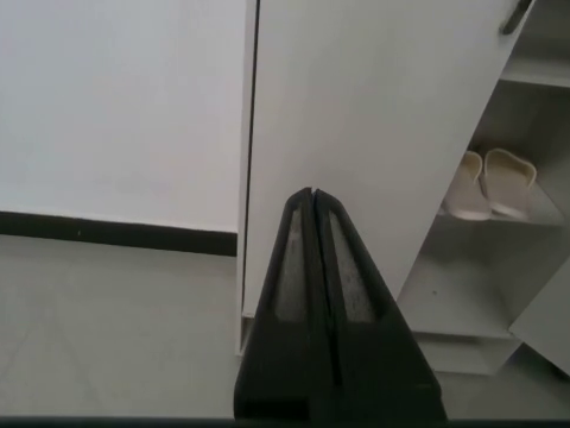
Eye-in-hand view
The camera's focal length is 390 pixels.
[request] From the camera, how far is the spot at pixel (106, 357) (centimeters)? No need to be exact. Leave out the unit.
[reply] 69
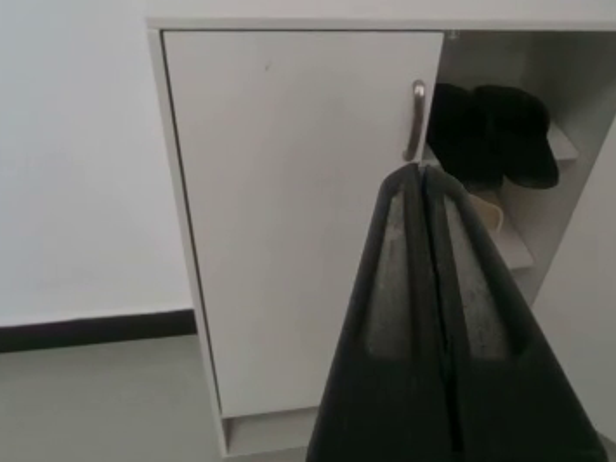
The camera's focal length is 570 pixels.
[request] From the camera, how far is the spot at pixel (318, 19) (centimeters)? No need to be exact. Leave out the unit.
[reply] 45
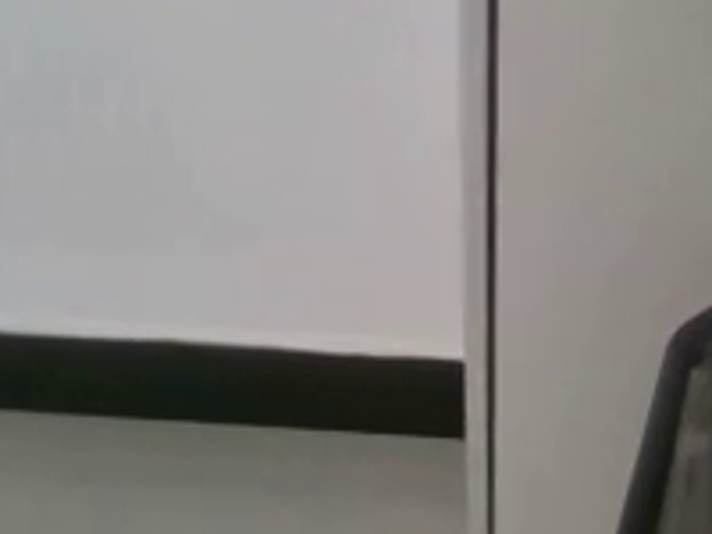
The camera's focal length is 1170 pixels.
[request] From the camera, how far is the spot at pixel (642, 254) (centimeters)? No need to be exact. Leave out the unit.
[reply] 44
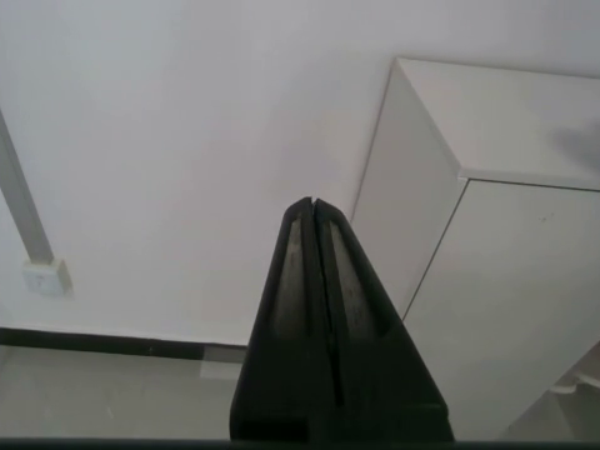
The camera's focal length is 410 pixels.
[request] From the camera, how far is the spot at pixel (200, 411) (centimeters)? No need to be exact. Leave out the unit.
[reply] 87
